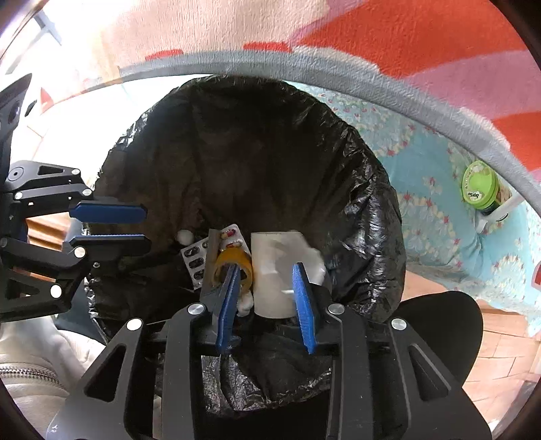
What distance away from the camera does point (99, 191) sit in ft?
0.441

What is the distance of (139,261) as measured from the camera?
0.601 ft

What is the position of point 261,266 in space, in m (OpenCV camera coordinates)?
(-0.010, 0.050, 0.230)

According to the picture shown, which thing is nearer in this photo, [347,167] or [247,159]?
[347,167]

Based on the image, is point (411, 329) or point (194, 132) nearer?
point (411, 329)

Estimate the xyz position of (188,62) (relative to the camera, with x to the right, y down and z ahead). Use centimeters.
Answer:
(-3.3, -6.4, 6.1)

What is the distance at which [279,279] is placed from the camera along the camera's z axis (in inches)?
8.56

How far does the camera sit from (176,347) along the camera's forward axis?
52 millimetres

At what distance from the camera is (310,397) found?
7.9cm

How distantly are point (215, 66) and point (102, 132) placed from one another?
1.973 feet

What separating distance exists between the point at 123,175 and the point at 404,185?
319mm

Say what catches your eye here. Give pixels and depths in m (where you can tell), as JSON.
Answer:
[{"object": "glossy black plastic bin liner", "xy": [365, 217], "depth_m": 0.096}, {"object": "white cardboard roll", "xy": [274, 271], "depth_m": 0.220}, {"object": "amber tape ring", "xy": [233, 259]}]

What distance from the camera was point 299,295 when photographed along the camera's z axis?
0.320 feet

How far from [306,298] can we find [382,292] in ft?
0.119

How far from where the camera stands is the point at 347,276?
0.363ft

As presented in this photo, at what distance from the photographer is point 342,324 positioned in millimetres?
68

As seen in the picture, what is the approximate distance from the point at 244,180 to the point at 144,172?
0.100 metres
